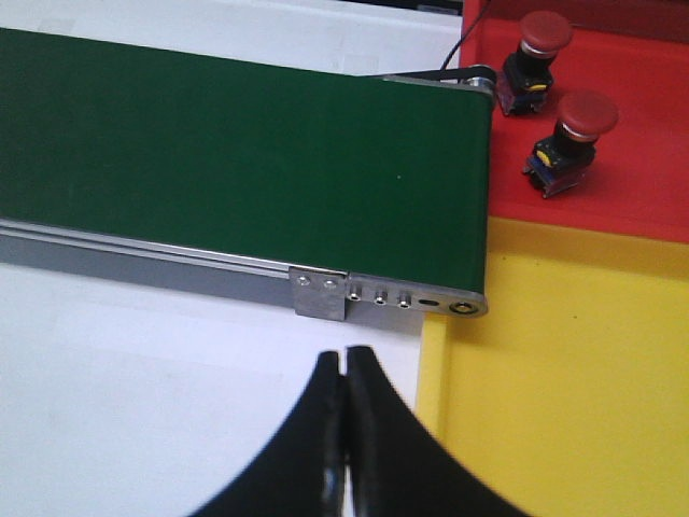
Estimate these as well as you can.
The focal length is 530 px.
Measured only along the gripper's pointing direction, how far away from the fingertips is the red tray near (647, 183)? approximately 309 millimeters
Measured only along the gripper's pointing direction, how far away from the fingertips is the yellow tray near (561, 388)? approximately 188 millimeters
Check whether the yellow tray near (561, 388) lies right of the TCP. Write 1 for yes and 0 for no. 1
My fingers vs the red tray near (647, 183): how far apart, left to right? 232 millimeters to the right
